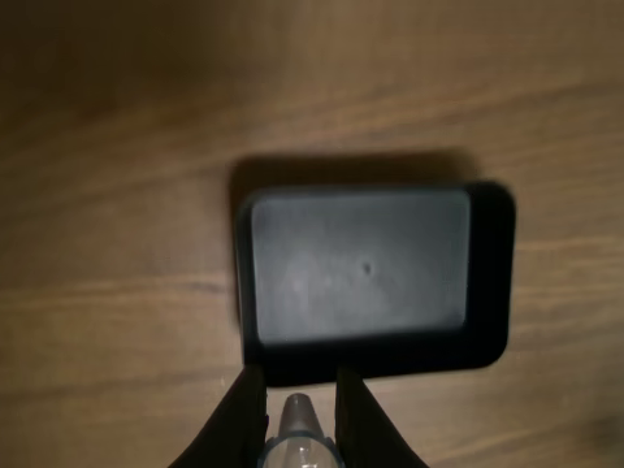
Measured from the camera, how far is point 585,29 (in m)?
0.305

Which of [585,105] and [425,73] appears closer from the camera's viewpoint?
[425,73]

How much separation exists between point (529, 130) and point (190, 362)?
29.9 centimetres

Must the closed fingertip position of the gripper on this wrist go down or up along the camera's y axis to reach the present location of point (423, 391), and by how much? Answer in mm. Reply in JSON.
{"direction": "down", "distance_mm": 90}

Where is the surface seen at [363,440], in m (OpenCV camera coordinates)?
(0.008, 0.033, 0.067)

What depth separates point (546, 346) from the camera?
13.69 inches

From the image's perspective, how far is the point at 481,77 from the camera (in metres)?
0.299

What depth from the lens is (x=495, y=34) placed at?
0.970ft

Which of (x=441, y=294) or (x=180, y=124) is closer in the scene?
(x=180, y=124)

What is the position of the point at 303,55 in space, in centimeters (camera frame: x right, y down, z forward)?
(-0.6, -11.8, 27.8)

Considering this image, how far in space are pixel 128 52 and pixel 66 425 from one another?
0.262m

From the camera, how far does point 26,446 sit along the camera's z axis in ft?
0.965

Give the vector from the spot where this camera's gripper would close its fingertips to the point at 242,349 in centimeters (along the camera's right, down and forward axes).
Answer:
(-4.6, 4.5, 19.7)

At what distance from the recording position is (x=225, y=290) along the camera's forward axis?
29.7 centimetres

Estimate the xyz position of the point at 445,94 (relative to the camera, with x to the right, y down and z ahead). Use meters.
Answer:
(0.093, -0.098, 0.297)

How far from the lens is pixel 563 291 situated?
0.341 m

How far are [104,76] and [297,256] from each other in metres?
0.171

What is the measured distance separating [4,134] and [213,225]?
0.464ft

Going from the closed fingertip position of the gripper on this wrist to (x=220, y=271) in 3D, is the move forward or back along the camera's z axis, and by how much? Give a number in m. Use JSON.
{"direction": "forward", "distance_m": 0.197}

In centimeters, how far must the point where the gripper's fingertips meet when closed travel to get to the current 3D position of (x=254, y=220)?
20.0

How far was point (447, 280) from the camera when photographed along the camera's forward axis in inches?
12.54

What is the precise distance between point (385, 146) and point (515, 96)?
0.336 ft

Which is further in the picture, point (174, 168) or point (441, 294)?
point (441, 294)

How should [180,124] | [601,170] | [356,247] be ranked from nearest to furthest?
[180,124] < [356,247] < [601,170]

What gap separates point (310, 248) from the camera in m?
0.298

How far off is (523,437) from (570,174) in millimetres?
222

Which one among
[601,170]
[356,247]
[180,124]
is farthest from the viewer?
[601,170]
